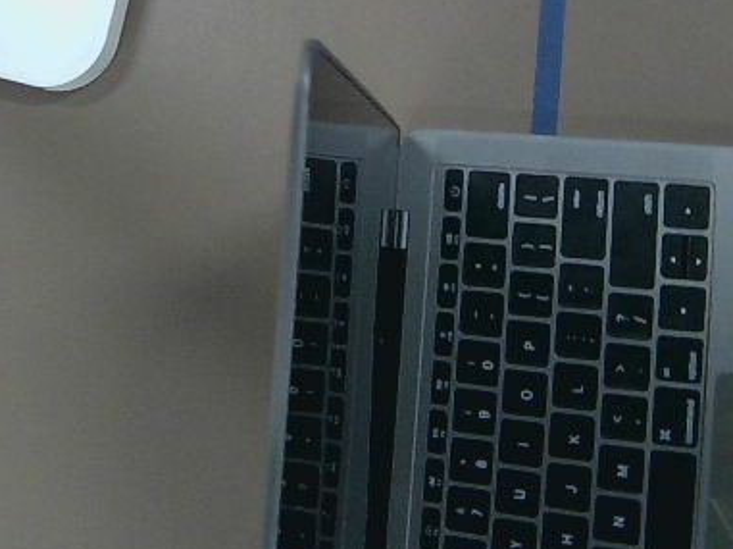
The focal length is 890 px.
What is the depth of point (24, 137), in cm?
39.9
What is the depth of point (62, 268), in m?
0.392
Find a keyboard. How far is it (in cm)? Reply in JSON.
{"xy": [566, 386], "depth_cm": 34.4}
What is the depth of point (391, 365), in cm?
35.7
